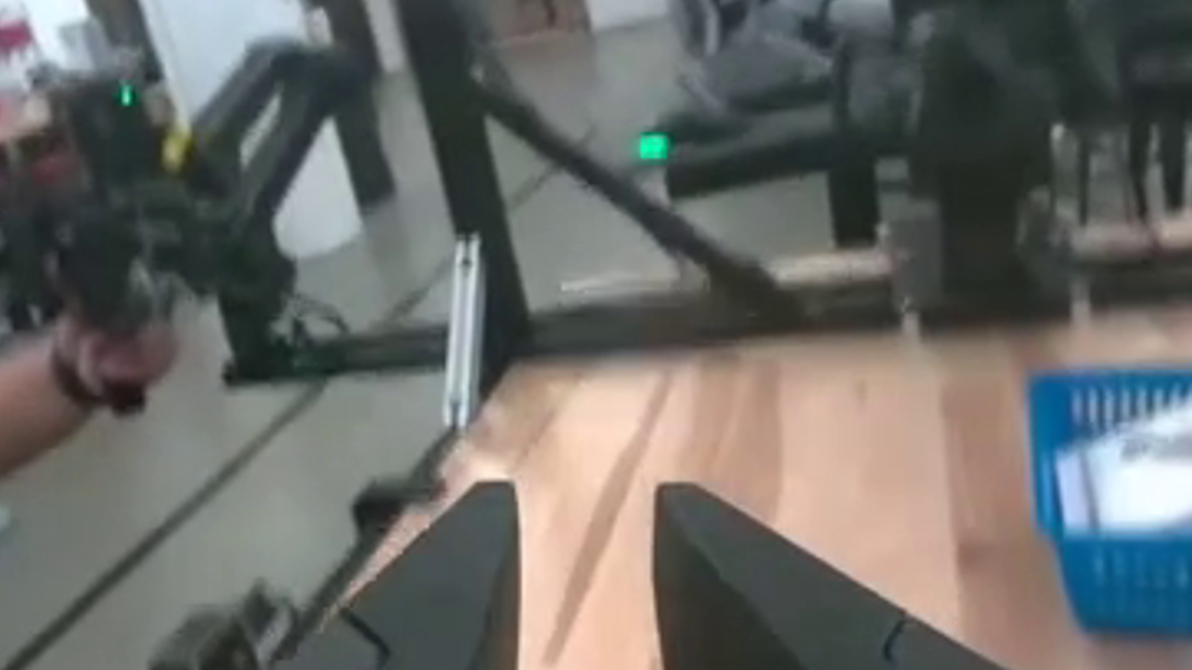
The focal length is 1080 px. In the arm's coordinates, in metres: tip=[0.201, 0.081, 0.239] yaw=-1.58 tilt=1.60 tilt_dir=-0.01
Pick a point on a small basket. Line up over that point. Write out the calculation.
Small basket: at (1177, 582)
Where the gripper would land: below the image
Offset right in the image ≈ 0.219 m
Offset up in the image ≈ 0.264 m
Image right, in the arm's axes = (cos(yaw), sin(yaw)) = (cos(-1.58), sin(-1.58)) = (-0.009, -1.000)
Image up, in the arm's axes = (-sin(yaw), cos(yaw)) = (1.000, -0.009)
Move = offset right × image right + offset up × image up = 0.219 × (-0.009, -1.000) + 0.264 × (1.000, -0.009) = (0.262, -0.221) m
Goal = tip + move = (0.201, 0.081) + (0.262, -0.221) = (0.463, -0.140) m
Distance to move = √(0.262² + (-0.221)²) = 0.343 m
Lined up before moving (within 0.02 m)? 0.343 ≥ 0.02, so no
